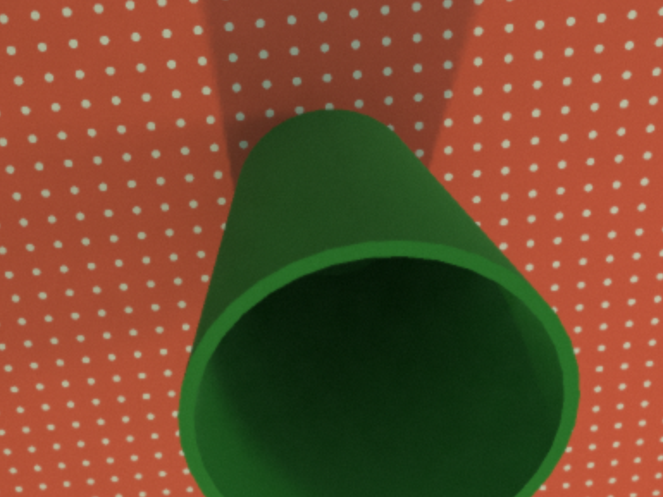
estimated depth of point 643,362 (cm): 30.1
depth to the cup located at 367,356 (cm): 23.8
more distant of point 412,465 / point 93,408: point 93,408
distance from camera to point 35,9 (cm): 23.1
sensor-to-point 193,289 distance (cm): 27.2
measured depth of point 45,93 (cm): 24.1
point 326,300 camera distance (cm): 26.0
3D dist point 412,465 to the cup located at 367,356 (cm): 4.0
